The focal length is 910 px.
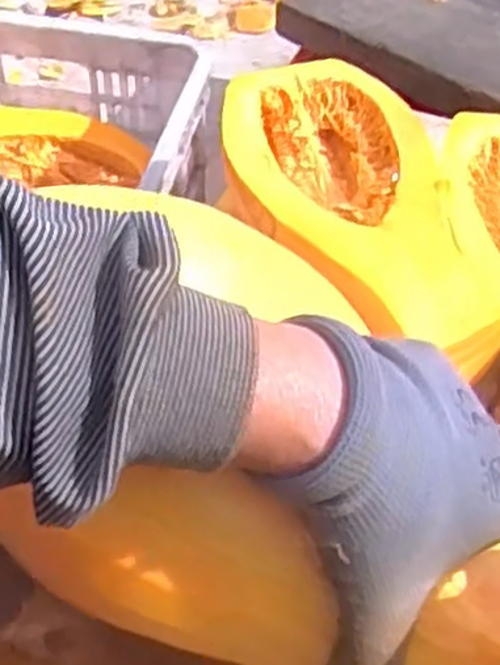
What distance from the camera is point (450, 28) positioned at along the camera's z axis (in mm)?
853

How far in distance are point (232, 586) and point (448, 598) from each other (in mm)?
76

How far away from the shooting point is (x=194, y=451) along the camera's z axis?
0.867 ft

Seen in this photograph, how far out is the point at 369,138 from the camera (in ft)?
1.987

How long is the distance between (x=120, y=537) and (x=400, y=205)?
29.7 centimetres

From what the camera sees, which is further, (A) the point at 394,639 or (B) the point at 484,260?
(B) the point at 484,260

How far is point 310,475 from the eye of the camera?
10.71 inches

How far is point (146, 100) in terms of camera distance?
95.3 cm

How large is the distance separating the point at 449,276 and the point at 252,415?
0.271 meters

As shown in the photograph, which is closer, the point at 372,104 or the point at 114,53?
the point at 372,104

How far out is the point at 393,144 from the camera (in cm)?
58.9

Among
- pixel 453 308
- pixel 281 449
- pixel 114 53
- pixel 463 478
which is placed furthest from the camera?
pixel 114 53

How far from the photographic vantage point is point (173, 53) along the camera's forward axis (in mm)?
913

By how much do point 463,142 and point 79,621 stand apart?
1.266 feet

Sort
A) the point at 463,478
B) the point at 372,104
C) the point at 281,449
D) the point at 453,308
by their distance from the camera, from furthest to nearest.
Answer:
1. the point at 372,104
2. the point at 453,308
3. the point at 463,478
4. the point at 281,449

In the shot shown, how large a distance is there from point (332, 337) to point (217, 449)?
0.173 ft

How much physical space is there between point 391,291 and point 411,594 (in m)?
0.229

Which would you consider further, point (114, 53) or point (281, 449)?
point (114, 53)

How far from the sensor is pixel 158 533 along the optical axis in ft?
1.047

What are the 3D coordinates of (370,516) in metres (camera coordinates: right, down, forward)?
(0.037, 0.056, 0.281)

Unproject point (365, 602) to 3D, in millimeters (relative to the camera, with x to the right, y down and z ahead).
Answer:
(38, 87, 297)

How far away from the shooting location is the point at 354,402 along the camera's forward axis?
0.270 metres

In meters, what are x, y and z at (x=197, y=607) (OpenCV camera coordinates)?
(-0.018, 0.099, 0.333)
